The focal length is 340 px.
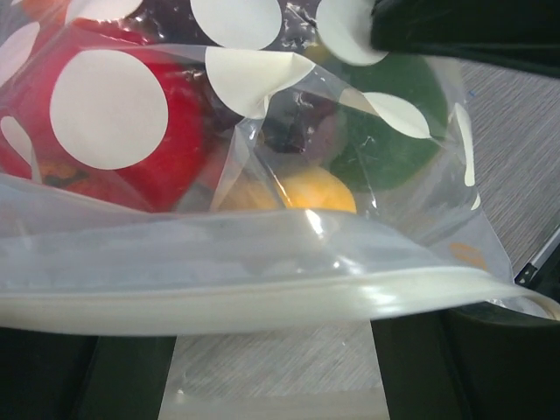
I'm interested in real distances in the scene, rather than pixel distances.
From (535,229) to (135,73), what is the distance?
0.363m

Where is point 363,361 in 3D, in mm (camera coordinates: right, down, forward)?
(58, 104, 237)

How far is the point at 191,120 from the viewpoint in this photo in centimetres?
9.9

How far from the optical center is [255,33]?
3.99 inches

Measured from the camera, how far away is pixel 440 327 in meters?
0.074

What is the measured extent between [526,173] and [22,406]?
1.287ft

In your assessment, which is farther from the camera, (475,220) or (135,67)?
(475,220)

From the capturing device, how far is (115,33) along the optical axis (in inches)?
3.83

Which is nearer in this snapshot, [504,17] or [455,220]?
[504,17]

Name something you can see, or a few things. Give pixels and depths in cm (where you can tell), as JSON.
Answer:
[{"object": "fake food", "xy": [175, 140], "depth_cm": 9.8}, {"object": "white zip strip", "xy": [262, 302]}]

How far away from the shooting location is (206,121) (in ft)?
0.327

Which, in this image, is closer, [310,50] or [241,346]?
[310,50]

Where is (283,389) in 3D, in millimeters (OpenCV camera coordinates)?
(2, 112, 215)

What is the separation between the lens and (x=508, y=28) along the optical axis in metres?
0.098

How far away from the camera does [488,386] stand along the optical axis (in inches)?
2.38

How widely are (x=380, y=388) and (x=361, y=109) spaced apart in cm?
20.7

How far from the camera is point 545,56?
100 millimetres
